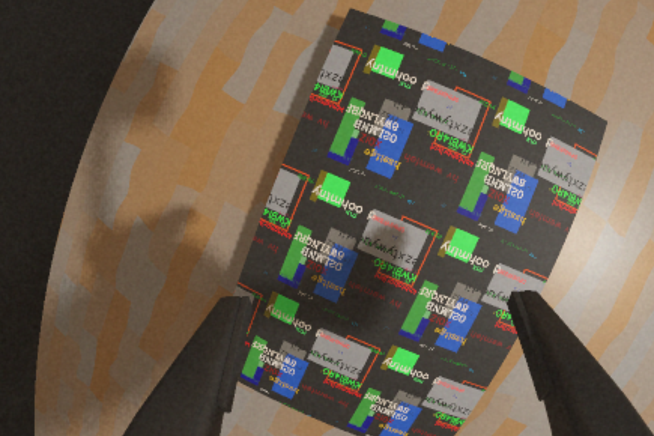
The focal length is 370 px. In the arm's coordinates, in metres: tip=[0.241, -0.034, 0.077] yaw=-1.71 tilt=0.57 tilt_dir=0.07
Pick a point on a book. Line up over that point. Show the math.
Book: pixel (408, 233)
Where the gripper would land: (390, 256)
Offset right in the image ≈ 0.009 m
Offset up in the image ≈ 0.011 m
Image right, in the arm's axes = (cos(yaw), sin(yaw)) = (cos(-1.71), sin(-1.71)) = (-0.139, -0.990)
Image up, in the arm's axes = (-sin(yaw), cos(yaw)) = (0.990, -0.139)
Move = offset right × image right + offset up × image up = 0.009 × (-0.139, -0.990) + 0.011 × (0.990, -0.139) = (0.010, -0.010) m
Goal = tip + move = (0.241, -0.034) + (0.010, -0.010) = (0.251, -0.044) m
Length of the move = √(0.010² + (-0.010)²) = 0.014 m
Already lined up (within 0.02 m)? 0.014 < 0.02, so yes
